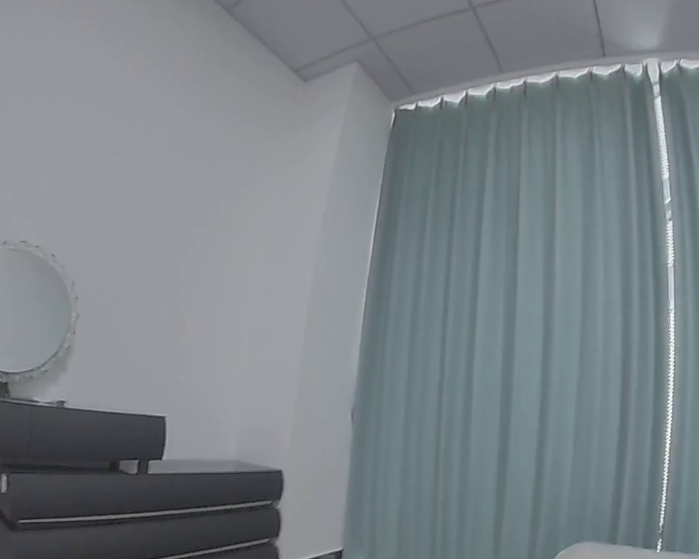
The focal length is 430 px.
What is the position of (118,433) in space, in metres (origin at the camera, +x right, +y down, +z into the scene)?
(-0.842, 0.490, 1.436)

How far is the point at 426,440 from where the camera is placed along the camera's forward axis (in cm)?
209.5

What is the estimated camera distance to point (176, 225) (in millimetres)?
2128

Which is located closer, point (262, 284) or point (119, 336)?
point (119, 336)

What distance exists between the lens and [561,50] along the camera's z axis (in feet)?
7.34

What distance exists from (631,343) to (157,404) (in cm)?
217.3

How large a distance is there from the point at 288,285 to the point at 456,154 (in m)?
1.25

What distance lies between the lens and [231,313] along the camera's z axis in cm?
232.4

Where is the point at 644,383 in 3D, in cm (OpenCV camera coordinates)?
(126.1, 39.3, 154.7)

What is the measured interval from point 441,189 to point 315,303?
39.64 inches

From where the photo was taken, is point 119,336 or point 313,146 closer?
point 119,336

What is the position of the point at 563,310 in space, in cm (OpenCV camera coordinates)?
(100.0, 11.0, 189.7)

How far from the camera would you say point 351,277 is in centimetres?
253.6

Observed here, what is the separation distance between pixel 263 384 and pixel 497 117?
2.02 meters

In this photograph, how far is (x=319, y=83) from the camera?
285.8cm

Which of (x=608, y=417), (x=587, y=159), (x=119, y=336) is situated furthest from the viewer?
(x=587, y=159)

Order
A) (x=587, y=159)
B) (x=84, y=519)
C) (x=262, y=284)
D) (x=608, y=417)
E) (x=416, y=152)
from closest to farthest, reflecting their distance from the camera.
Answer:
1. (x=84, y=519)
2. (x=608, y=417)
3. (x=587, y=159)
4. (x=262, y=284)
5. (x=416, y=152)

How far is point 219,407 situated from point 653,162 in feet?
8.27

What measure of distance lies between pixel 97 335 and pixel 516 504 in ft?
6.57

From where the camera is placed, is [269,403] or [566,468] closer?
[566,468]

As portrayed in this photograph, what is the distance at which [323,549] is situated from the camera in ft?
6.68

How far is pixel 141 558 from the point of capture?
4.437 feet

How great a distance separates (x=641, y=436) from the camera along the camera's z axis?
1471 millimetres
